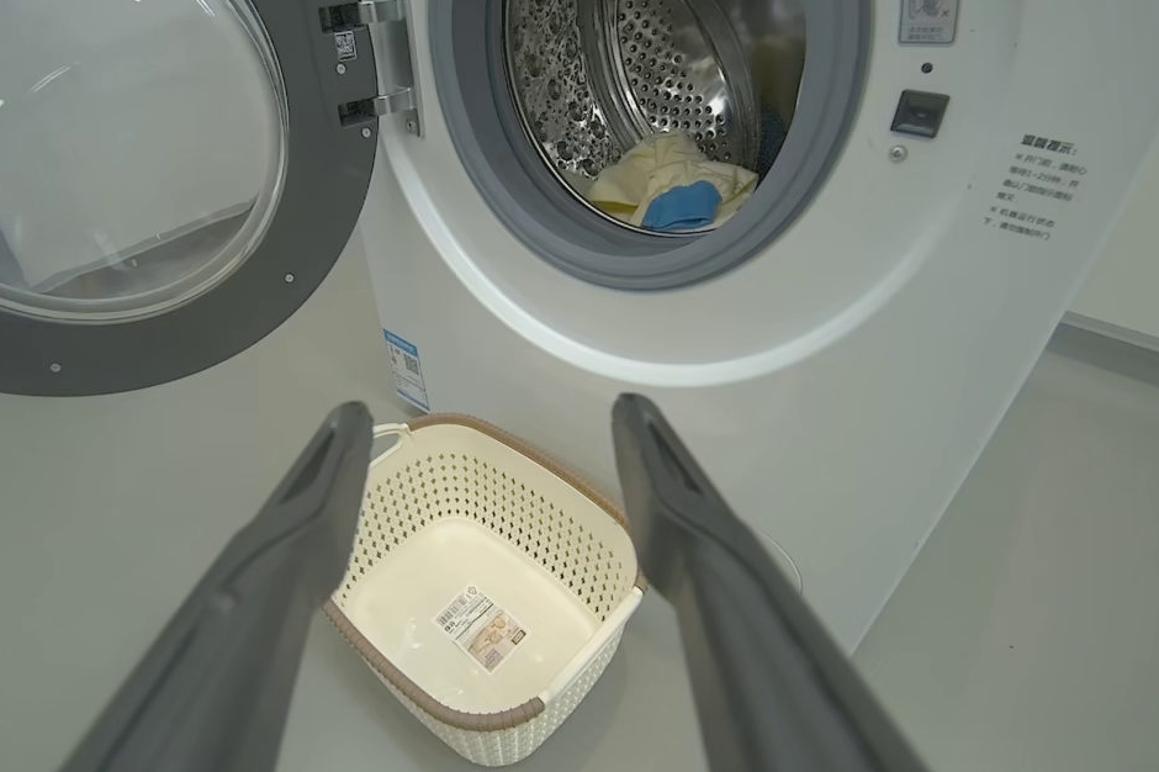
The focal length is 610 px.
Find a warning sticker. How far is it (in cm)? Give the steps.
Pixel: (481, 627)
Edges: (453, 600), (510, 654)
Size in the image = sqrt((510 - 453)^2 + (654 - 600)^2) = 79 px
Actual size: about 7.4 cm
Distance = focal length * actual size / size in the image = 610 * 7.4 / 79 = 57.1 cm
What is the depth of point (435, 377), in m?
0.728
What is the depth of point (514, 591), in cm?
59.9
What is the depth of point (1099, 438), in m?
0.722
